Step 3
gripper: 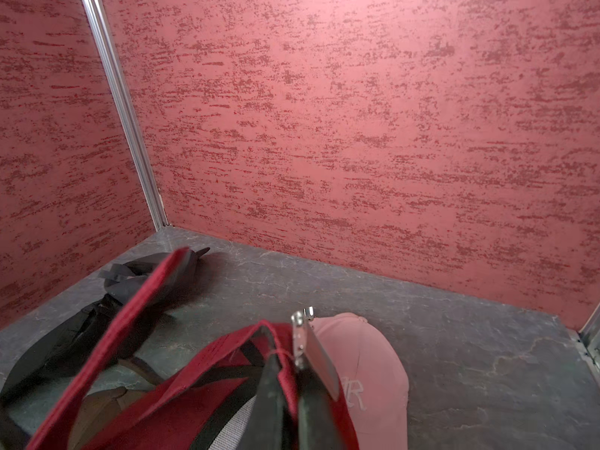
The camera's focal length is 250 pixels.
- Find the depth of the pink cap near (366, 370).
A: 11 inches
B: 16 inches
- B
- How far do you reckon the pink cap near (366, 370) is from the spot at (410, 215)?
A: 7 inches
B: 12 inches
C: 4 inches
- B
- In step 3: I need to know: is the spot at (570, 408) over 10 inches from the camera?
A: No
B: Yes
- B
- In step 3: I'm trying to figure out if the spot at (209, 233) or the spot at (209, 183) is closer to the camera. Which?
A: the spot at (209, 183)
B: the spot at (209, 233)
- A
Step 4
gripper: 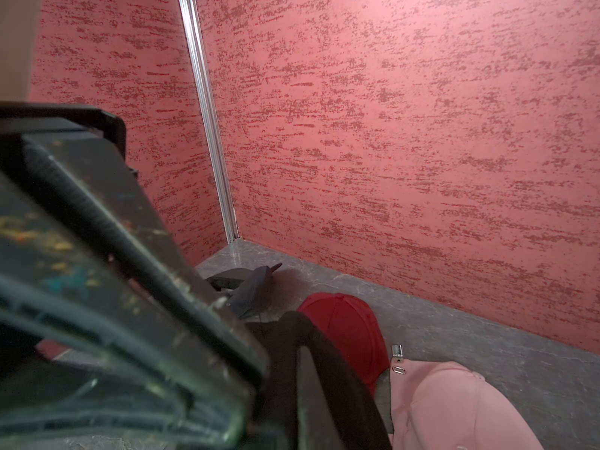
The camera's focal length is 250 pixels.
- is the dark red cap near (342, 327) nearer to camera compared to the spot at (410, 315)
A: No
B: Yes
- B
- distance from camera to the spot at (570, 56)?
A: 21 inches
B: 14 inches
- B
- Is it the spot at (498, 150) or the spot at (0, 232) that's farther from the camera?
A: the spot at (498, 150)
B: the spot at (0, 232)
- A
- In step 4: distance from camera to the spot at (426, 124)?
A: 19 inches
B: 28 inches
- A
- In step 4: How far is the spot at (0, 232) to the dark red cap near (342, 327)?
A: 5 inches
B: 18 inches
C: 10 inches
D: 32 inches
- B
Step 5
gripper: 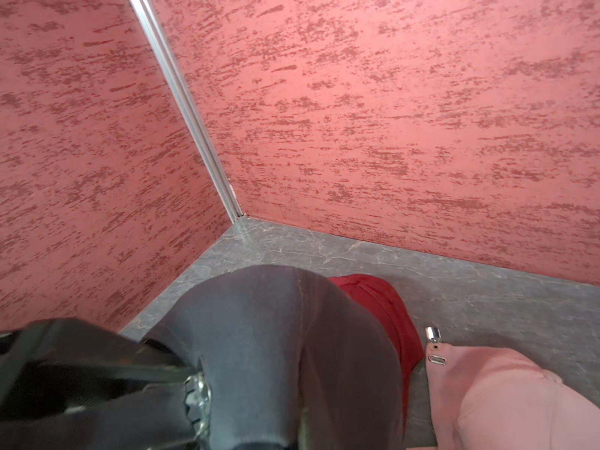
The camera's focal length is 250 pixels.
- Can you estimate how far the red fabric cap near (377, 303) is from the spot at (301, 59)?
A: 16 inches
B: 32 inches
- A
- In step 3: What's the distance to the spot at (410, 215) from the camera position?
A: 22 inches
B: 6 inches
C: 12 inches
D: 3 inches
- A
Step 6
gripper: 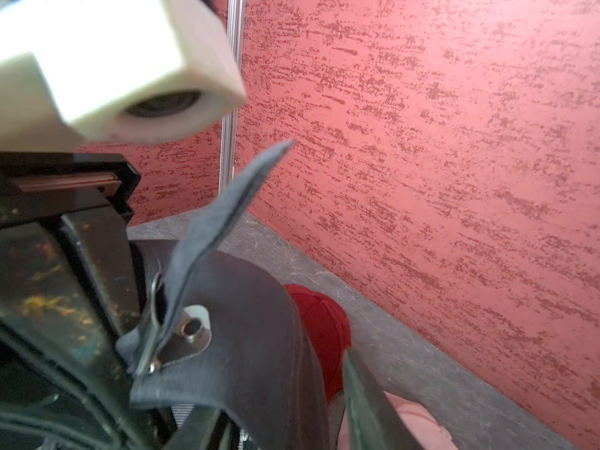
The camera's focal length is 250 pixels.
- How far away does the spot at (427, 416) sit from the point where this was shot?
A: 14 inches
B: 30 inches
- A
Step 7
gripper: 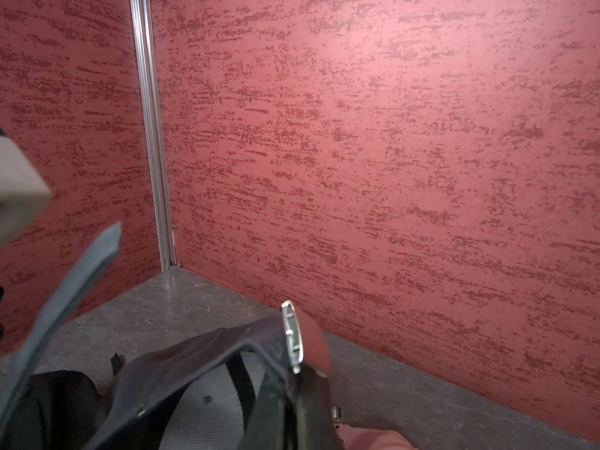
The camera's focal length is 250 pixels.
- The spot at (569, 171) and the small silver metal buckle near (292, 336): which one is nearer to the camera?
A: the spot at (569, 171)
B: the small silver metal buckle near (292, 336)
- B
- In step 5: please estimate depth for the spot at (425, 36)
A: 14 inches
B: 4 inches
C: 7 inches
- A
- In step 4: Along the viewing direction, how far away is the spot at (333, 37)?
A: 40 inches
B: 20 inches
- B
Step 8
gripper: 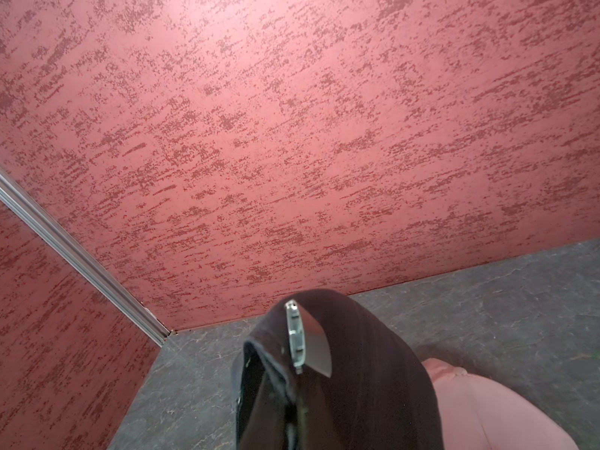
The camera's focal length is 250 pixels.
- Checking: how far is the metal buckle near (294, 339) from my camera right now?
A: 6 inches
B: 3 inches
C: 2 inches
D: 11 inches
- B
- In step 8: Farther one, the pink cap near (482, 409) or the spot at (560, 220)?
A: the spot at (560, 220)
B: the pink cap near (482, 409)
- A
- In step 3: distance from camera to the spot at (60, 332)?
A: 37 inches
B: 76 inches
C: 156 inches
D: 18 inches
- D
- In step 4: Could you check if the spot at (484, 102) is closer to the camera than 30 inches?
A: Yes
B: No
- A
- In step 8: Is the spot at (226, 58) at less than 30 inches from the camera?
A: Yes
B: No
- A
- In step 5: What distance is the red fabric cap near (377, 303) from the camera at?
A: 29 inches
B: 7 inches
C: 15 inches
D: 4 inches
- C
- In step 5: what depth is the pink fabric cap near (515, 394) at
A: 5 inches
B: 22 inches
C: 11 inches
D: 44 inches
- C
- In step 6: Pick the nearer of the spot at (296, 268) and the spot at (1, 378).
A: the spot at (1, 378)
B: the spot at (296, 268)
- A
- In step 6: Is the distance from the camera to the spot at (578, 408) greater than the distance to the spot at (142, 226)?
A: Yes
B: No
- B
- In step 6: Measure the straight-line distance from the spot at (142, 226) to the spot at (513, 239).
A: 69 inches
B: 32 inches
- B
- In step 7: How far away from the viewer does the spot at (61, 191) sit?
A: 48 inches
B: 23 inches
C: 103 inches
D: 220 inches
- B
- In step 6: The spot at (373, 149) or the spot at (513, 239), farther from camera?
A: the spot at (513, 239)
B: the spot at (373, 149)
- B
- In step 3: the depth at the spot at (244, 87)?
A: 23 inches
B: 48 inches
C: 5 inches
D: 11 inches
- A
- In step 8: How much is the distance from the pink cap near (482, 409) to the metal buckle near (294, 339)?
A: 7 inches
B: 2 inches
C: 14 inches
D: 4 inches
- C
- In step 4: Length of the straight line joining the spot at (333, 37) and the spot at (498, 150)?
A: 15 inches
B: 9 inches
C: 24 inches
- A
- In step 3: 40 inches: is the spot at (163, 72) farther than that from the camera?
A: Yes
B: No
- B
